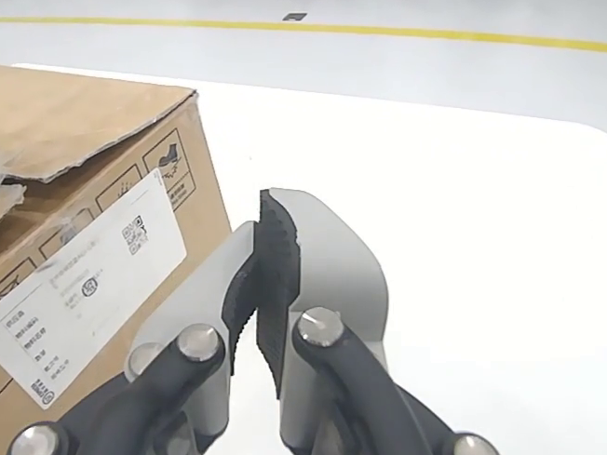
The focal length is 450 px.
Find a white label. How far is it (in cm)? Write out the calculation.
Location: (44, 332)
Edges: (6, 369), (174, 214)
Apparent span = sqrt((174 - 6)^2 + (369 - 214)^2) = 229 px
Physical span: about 12.7 cm
Distance from the camera = focal length * physical span / apparent span = 450 * 12.7 / 229 = 25.0 cm
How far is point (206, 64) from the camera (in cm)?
217.9
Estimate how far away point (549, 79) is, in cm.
170.0
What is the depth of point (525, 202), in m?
0.394
